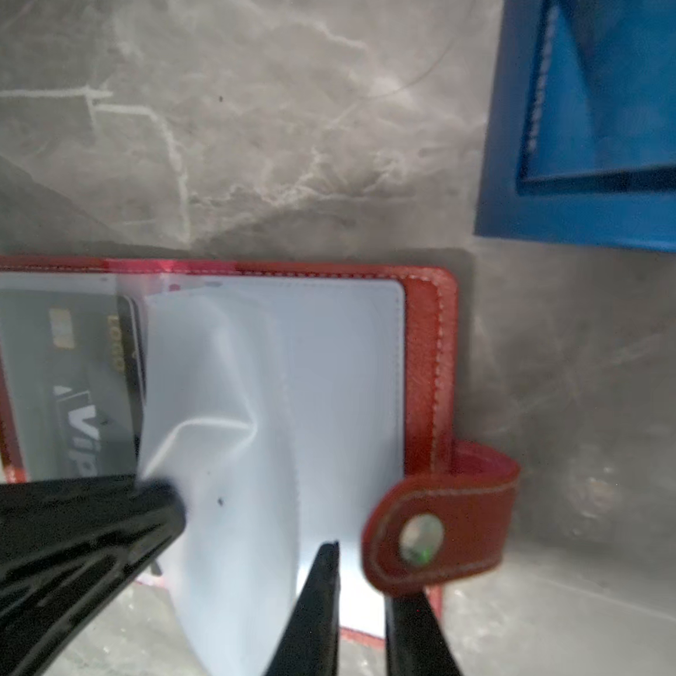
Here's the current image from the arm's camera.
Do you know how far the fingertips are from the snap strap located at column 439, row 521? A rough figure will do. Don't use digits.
one inch

